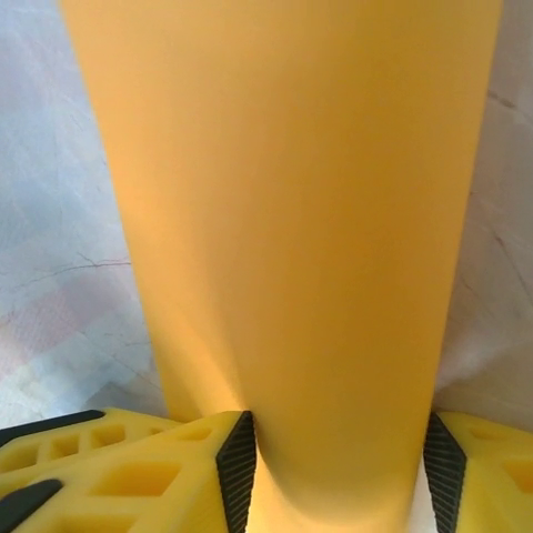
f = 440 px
1. Before grasping the orange-yellow paper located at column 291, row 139, what lateral and vertical alignment move is needed? Measure in cm. Just the number. Use signs: + is left and up.
+0.7, +6.1
